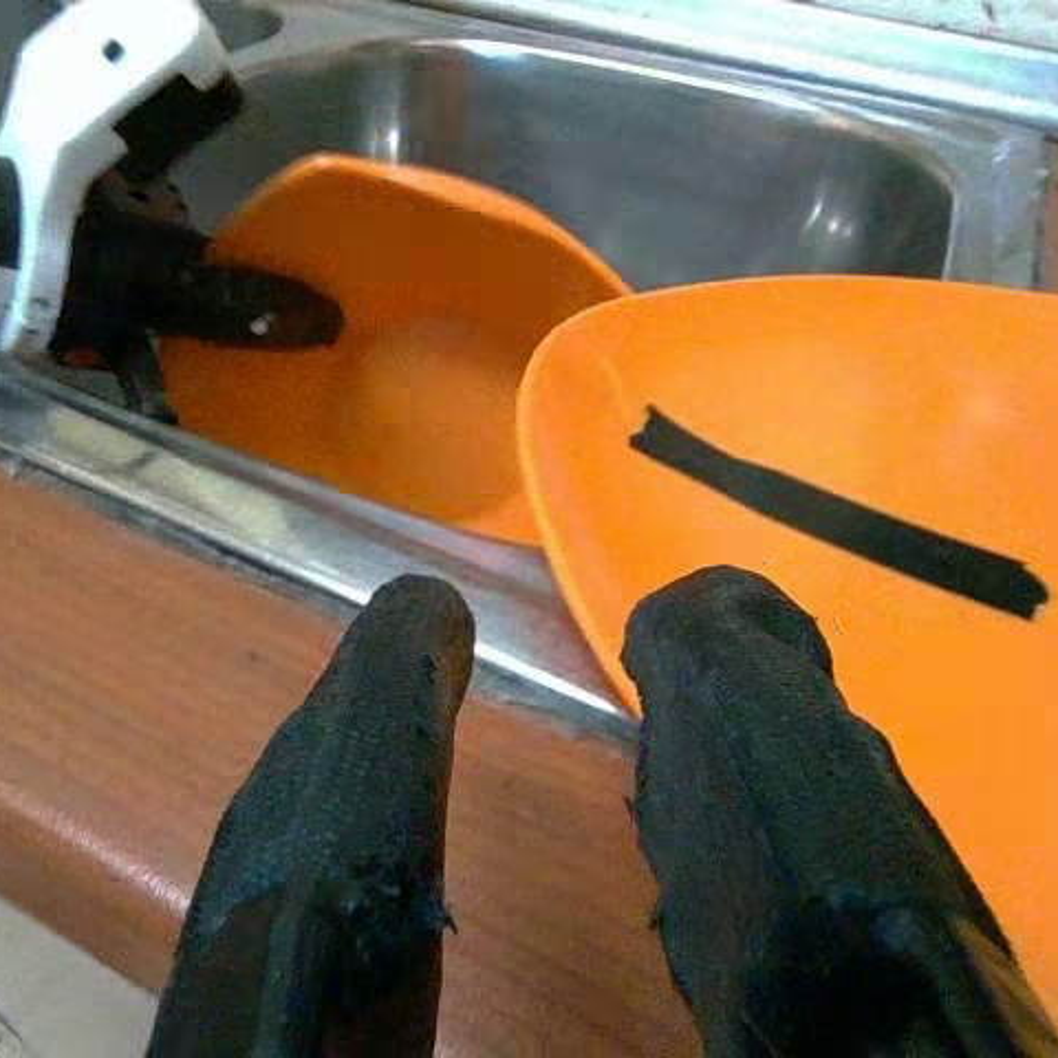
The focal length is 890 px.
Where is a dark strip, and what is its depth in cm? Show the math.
Location: (889, 541)
Edge pixels: (641, 434), (1041, 601)
Apparent size = sqrt((1041 - 641)**2 + (601 - 434)**2) = 433 px
True size ~ 9.2 cm
Depth = focal length * true size / apparent size = 890 * 9.2 / 433 = 18.9 cm
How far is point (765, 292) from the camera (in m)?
0.244
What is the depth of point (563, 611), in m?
0.183
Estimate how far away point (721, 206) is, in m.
0.477
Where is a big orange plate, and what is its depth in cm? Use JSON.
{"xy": [796, 386], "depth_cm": 22.6}
